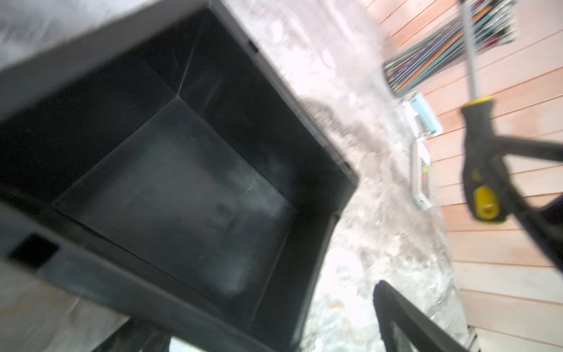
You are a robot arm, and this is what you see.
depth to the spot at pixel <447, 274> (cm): 44
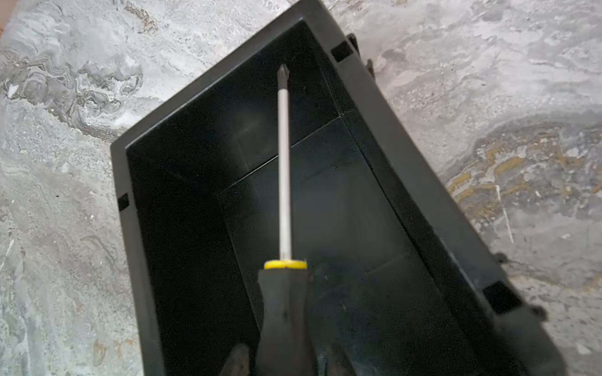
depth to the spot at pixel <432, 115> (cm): 18
